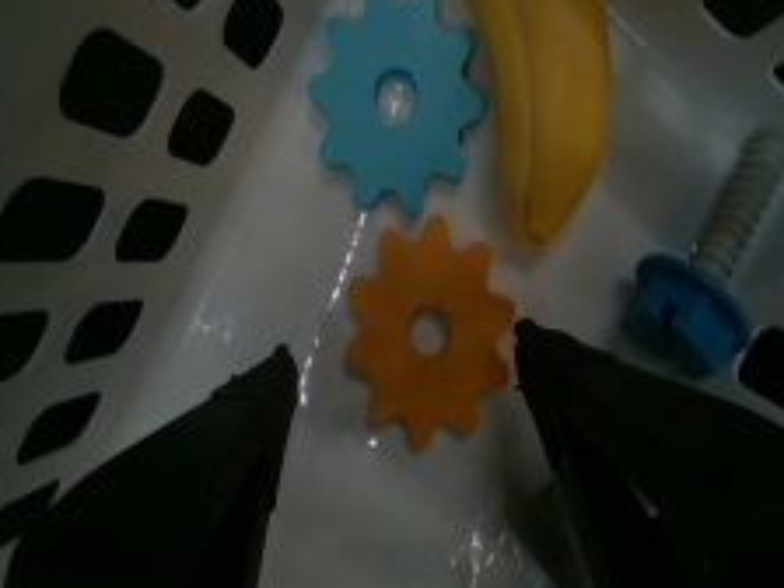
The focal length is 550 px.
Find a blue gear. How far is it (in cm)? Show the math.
Pixel: (407, 43)
Edges: (320, 77), (478, 121)
Size in pixels = √((478 − 320)² + (121 − 77)²) = 164 px
Actual size ≈ 4.9 cm
Distance = focal length × actual size ÷ size in pixels = 550 × 4.9 ÷ 164 = 16.4 cm
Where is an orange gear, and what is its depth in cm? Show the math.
Pixel: (428, 393)
Edges: (363, 328), (499, 336)
Size in pixels = √((499 − 363)² + (336 − 328)²) = 136 px
Actual size ≈ 4.2 cm
Distance = focal length × actual size ÷ size in pixels = 550 × 4.2 ÷ 136 = 17.0 cm
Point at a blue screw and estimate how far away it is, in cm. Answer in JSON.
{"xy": [684, 313], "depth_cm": 14.4}
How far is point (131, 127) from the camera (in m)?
0.12
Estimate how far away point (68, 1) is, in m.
0.09
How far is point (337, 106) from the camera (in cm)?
16.7
